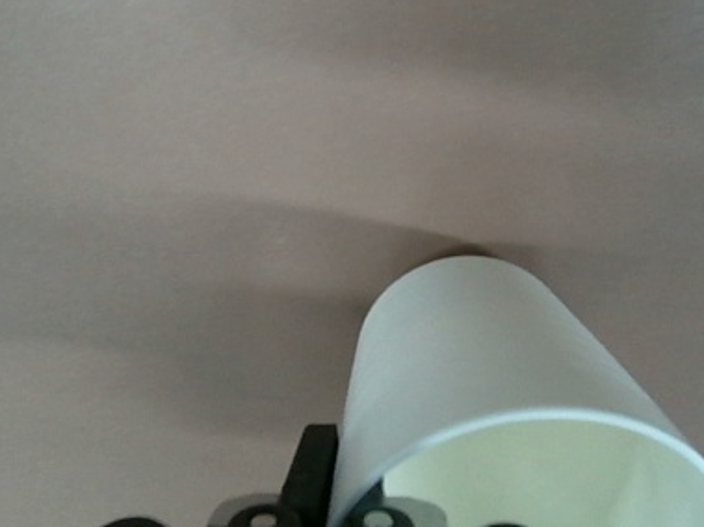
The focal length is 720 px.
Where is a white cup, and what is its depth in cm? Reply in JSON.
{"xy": [493, 412], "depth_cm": 11.1}
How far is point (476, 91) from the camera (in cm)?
18.3
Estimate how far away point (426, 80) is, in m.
0.182
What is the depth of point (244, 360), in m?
0.212
